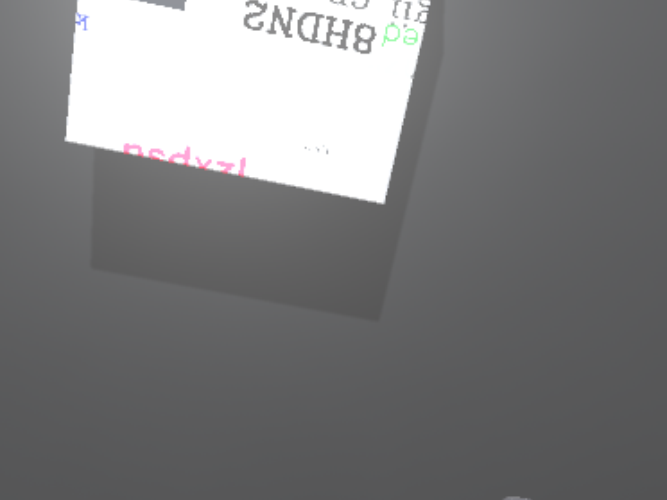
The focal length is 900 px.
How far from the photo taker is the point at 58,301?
0.32m

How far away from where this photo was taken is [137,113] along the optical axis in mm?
261

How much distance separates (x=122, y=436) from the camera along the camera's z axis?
1.124 ft

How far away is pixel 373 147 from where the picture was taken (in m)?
0.26

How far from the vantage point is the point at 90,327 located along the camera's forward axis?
32.5 cm

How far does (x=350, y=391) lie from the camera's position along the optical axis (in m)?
0.33

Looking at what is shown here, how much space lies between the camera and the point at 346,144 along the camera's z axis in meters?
0.26

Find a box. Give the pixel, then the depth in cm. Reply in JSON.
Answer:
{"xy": [250, 8], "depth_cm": 24.8}

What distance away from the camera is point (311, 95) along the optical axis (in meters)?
0.26
